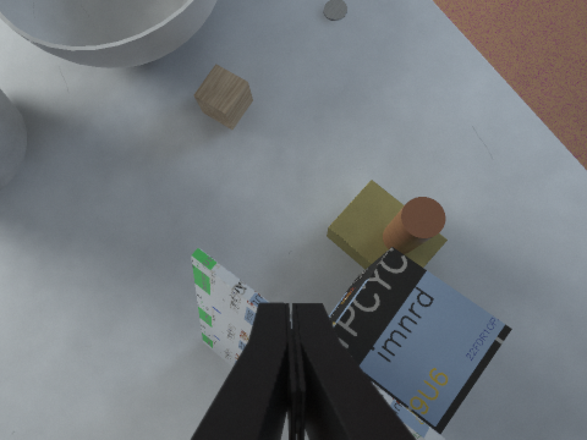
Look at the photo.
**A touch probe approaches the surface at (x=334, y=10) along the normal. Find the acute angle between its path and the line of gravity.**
0°

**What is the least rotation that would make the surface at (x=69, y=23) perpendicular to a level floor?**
47°

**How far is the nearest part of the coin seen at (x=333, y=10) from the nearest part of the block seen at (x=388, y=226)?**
0.148 m

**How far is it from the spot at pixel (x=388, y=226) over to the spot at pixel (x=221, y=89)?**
0.159 m

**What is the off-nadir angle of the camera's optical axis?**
12°

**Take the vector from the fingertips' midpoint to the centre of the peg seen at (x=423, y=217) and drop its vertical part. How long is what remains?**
0.085 m

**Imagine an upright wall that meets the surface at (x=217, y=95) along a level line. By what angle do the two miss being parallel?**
90°

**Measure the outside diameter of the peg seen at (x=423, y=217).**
0.022 m

